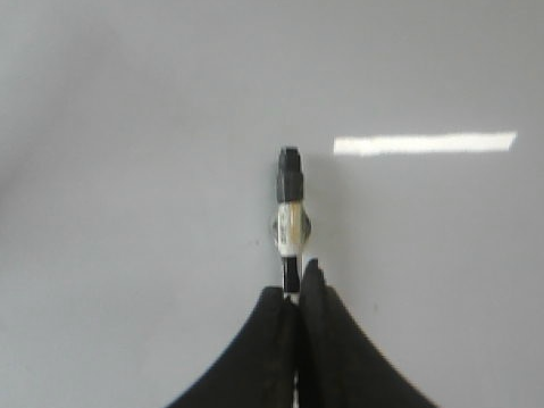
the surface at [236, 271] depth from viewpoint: 0.424 m
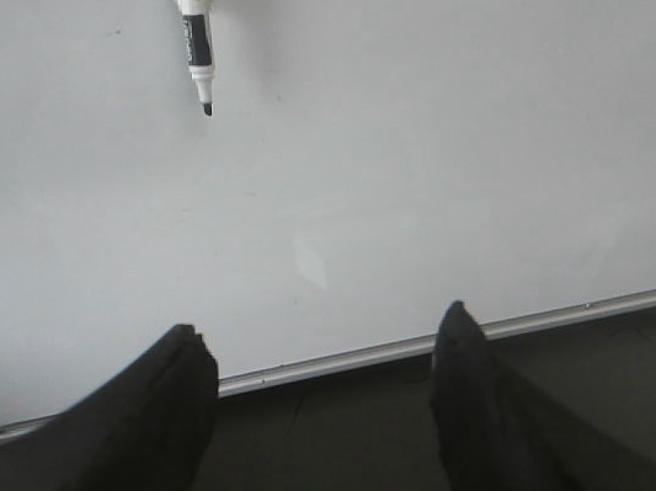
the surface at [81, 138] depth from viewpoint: 0.377 m
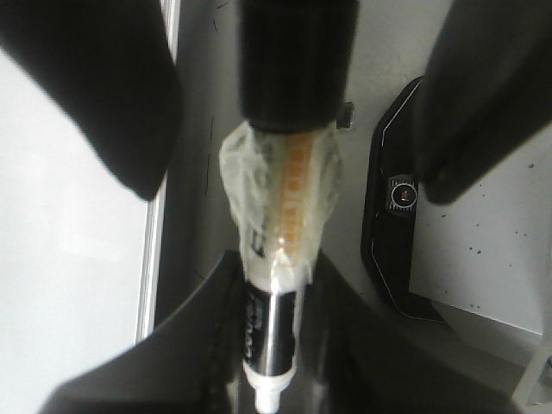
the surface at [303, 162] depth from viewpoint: 0.084 m
